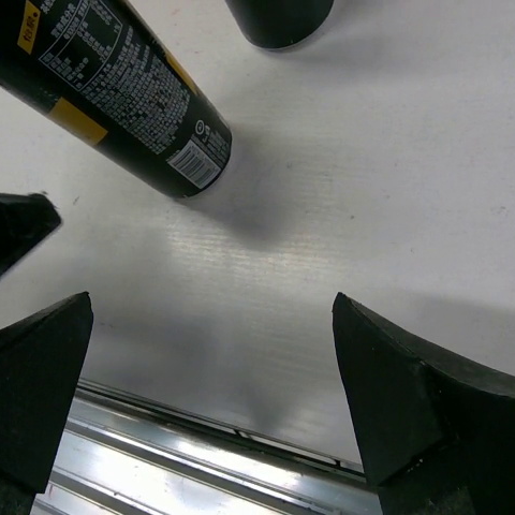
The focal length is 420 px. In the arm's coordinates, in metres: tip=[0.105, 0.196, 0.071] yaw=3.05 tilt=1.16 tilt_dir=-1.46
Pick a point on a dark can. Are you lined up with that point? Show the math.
Dark can: at (84, 61)
Spot straight below the gripper: (274, 323)
Error right in the image ~ -0.030 m
Error up in the image ~ 0.084 m
Image right, in the arm's axes = (cos(yaw), sin(yaw)) = (cos(3.05), sin(3.05)) = (-0.996, 0.091)
Image up, in the arm's axes = (-sin(yaw), cos(yaw)) = (-0.091, -0.996)
Move = error right * image right + error up * image up = -0.030 * (-0.996, 0.091) + 0.084 * (-0.091, -0.996) = (0.022, -0.086) m
New position = tip + move = (0.105, 0.196) + (0.022, -0.086) = (0.127, 0.110) m
Distance to move = sqrt(0.022**2 + (-0.086)**2) = 0.089 m
Lined up (within 0.02 m)? 0.089 >= 0.02, so no
